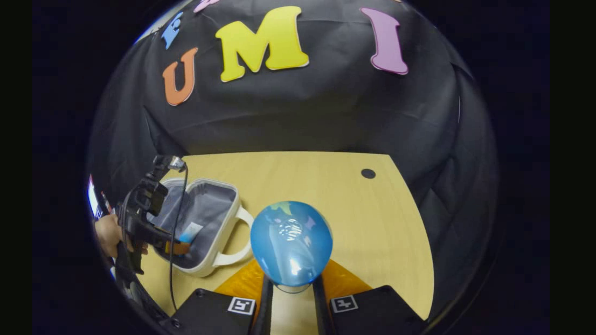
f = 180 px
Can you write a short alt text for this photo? A gripper holds a shiny blue rounded object over a light wooden table, with colourful letters on a black cloth behind.
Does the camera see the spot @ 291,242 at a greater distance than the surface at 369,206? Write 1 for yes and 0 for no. 0
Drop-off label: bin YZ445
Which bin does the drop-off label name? Bin YZ445
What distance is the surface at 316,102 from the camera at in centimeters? The surface at 316,102 lies at roughly 63.8 centimeters from the camera.
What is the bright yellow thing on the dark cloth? It is a letter M.
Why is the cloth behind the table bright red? It isn't red; the cloth is black.
